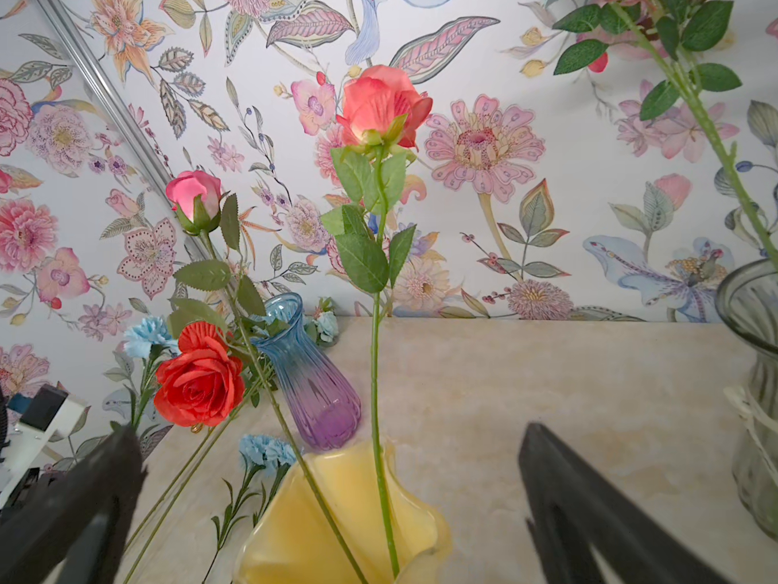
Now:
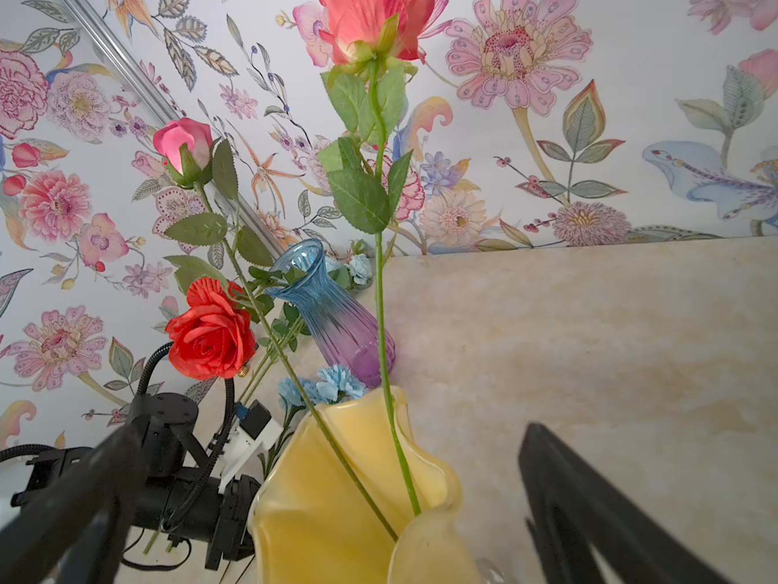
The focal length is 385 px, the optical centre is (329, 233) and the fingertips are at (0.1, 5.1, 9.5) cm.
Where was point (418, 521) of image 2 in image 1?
[412, 562]
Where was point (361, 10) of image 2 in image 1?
[375, 106]
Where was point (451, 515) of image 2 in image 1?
[439, 560]
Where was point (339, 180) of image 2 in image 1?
[346, 243]
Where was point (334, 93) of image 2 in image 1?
[340, 167]
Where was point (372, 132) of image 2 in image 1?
[375, 204]
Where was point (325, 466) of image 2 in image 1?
[309, 519]
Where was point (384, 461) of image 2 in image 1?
[366, 513]
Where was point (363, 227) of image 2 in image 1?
[364, 286]
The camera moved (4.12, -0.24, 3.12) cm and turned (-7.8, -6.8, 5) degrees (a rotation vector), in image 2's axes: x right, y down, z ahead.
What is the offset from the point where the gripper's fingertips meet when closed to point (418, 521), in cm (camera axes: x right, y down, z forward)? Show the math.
In image 1: (412, 562)
Lens distortion: small
Corrected for the turn = (412, 562) rotated by (7.8, 6.8, -5) degrees = (475, 480)
Disparity in x = 475 - 418 = 57 px
Pixels from centre = 475 - 329 = 146 px
Depth = (focal length × move right - pixels from centre × move ahead) / disparity = (385 × 4.12 - 146 × 3.12) / 57 = (1586.2 - 455.52) / 57 = 1130.68 / 57 = 19.8 cm
Right of the camera ≈ 4.6 cm
Down from the camera ≈ 13.8 cm
Offset = (right, down, depth) - fingertips = (4.6, 13.8, 19.8) - (0.1, 5.1, 9.5) = (4.5, 8.7, 10.3) cm
Between the fingers? no
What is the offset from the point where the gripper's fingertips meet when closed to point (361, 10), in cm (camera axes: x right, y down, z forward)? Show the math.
In image 1: (375, 106)
Lens distortion: small
Corrected for the turn = (375, 106) rotated by (7.8, 6.8, -5) degrees = (412, 35)
Disparity in x = 412 - 361 = 51 px
Pixels from centre = 412 - 329 = 83 px
Depth = (focal length × move right - pixels from centre × move ahead) / disparity = (385 × 4.12 - 83 × 3.12) / 51 = (1586.2 - 258.96) / 51 = 1327.24 / 51 = 26.0 cm
Right of the camera ≈ 2.2 cm
Down from the camera ≈ -14.0 cm
Offset = (right, down, depth) - fingertips = (2.2, -14.0, 26.0) - (0.1, 5.1, 9.5) = (2.1, -19.1, 16.5) cm
Between the fingers? no
